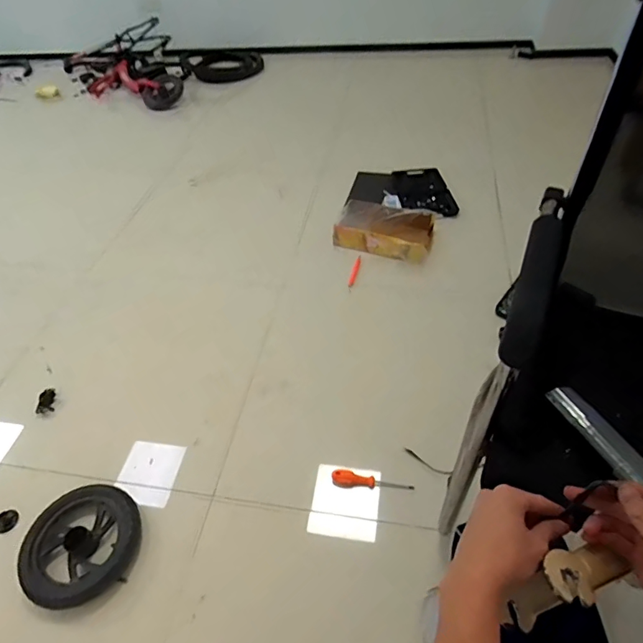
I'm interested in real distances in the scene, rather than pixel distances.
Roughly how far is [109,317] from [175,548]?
2.839ft

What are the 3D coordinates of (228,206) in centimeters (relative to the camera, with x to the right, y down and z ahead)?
(-40.6, -50.1, 197.7)

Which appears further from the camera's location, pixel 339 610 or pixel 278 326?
pixel 278 326

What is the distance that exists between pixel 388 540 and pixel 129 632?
60.5 cm

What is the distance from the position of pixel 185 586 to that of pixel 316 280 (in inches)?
38.52

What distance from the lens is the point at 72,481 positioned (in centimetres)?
119.6

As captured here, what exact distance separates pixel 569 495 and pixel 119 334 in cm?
142.0

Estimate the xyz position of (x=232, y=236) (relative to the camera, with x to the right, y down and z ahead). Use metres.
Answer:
(-0.356, -0.338, 1.803)

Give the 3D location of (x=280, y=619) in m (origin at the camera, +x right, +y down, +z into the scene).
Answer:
(-0.097, 0.701, 1.065)

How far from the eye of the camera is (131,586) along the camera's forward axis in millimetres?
1009

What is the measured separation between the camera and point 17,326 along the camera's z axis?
63.72 inches

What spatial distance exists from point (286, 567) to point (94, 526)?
466 millimetres

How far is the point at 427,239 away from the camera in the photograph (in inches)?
65.42

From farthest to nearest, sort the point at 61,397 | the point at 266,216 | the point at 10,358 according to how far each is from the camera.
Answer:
the point at 266,216 > the point at 10,358 > the point at 61,397

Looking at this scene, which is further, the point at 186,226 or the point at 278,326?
the point at 186,226

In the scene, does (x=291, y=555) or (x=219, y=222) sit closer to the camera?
(x=291, y=555)

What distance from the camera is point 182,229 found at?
76.27 inches

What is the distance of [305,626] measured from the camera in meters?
1.071

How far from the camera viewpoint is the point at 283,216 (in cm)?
182.8

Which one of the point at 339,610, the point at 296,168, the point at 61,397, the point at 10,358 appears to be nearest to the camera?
the point at 339,610

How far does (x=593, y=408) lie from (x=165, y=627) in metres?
0.970

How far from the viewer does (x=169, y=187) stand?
235.1 centimetres

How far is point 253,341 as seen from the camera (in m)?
1.419
